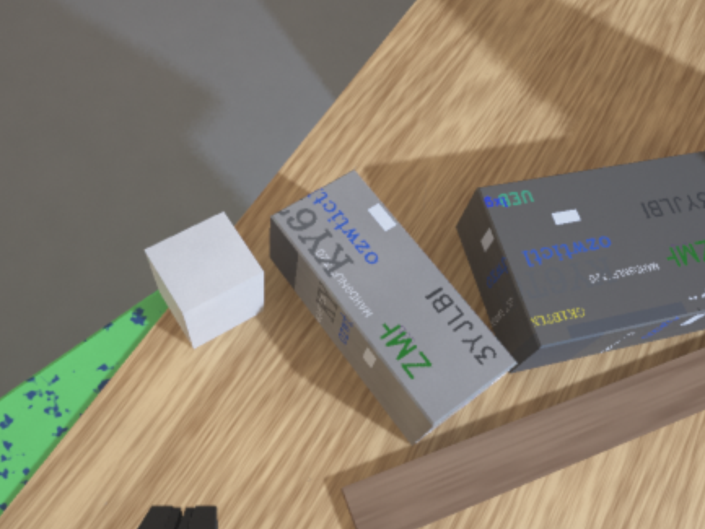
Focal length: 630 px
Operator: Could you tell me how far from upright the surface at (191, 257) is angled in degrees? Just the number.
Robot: 90
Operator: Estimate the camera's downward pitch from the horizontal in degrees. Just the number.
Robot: 62
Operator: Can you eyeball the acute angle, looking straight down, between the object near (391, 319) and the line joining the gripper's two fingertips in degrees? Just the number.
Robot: 54
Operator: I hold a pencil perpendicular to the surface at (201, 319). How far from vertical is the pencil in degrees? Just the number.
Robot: 90
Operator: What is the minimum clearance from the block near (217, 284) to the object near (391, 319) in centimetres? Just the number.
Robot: 1.4
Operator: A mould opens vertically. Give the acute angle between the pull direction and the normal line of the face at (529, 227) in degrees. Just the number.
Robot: 0
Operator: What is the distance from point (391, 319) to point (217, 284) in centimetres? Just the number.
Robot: 6.1
